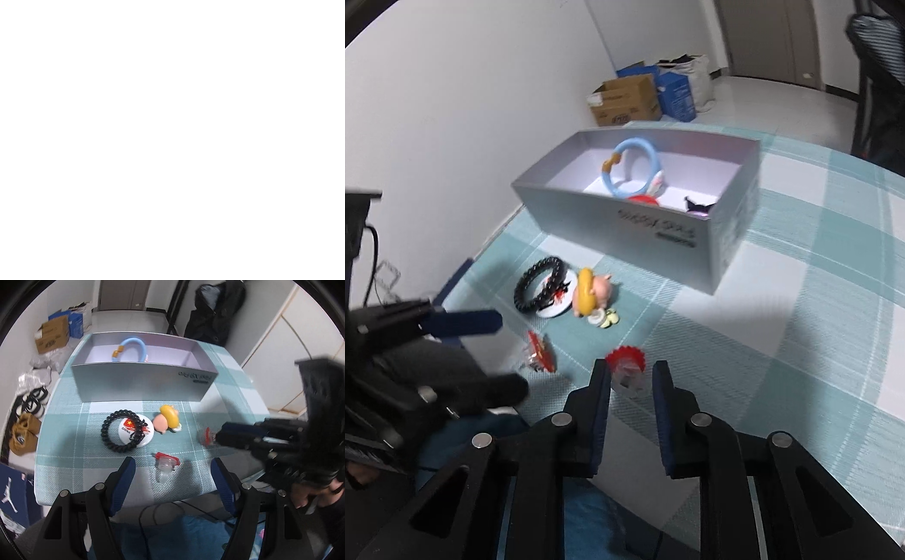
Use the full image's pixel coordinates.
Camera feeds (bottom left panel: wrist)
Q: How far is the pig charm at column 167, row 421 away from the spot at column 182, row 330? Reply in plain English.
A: Just about 130.5 centimetres.
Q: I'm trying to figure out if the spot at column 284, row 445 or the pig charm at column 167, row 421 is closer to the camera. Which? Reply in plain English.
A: The spot at column 284, row 445 is nearer the lens.
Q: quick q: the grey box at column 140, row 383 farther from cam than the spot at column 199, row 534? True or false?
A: false
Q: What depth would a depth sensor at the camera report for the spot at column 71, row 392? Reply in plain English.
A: Close to 15.3 centimetres.
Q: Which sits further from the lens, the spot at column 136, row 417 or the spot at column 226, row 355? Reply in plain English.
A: The spot at column 226, row 355 is the more distant one.
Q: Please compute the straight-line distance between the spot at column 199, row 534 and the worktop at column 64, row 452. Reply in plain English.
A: The distance is about 25.4 centimetres.
